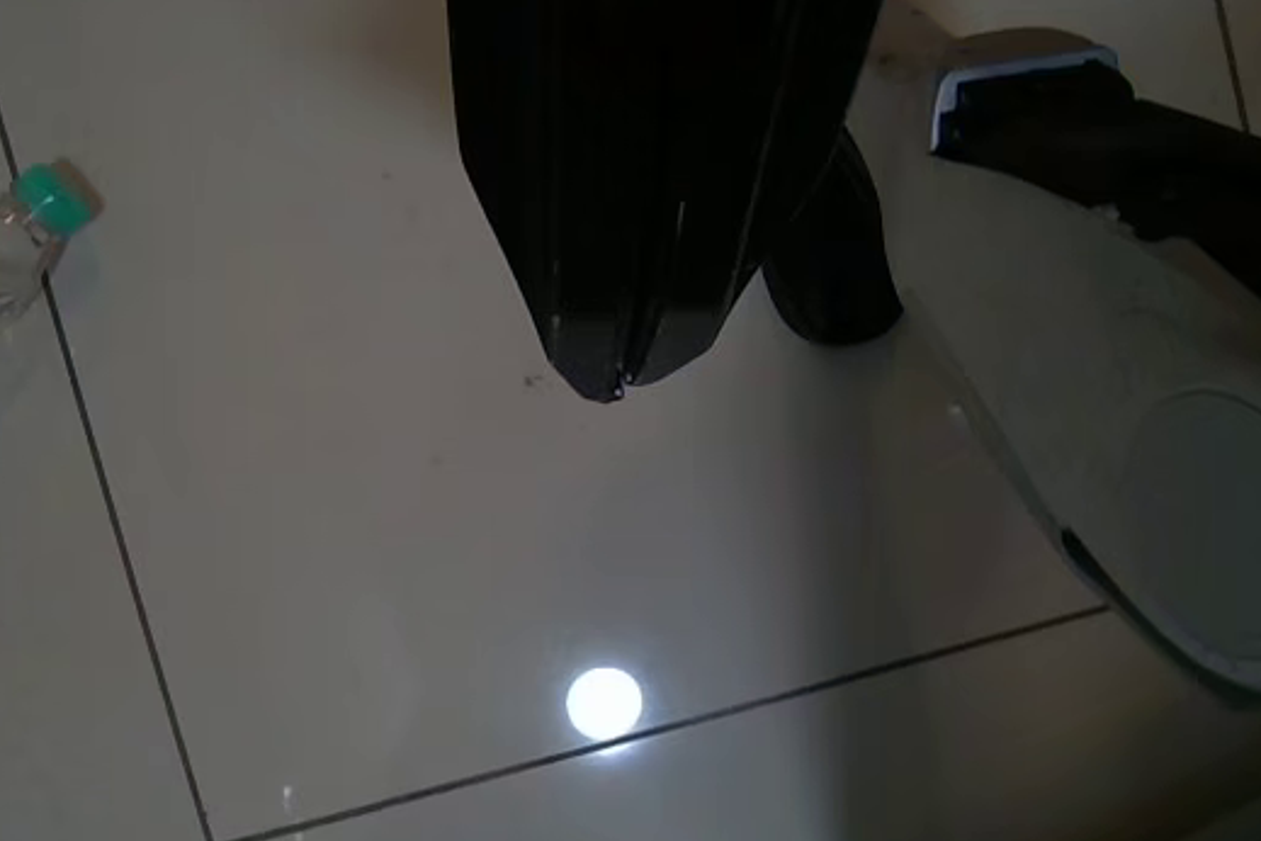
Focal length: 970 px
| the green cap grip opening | 2.9 cm. |
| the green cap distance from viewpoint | 40.6 cm. |
